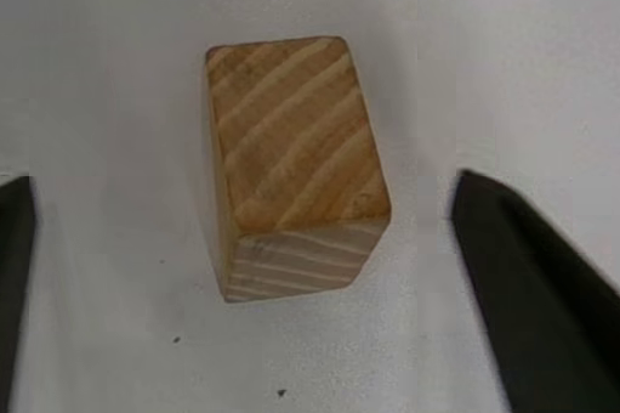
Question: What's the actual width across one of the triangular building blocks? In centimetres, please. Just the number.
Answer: 3

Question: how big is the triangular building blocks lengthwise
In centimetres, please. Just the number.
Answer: 5

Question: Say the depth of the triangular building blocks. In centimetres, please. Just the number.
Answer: 13

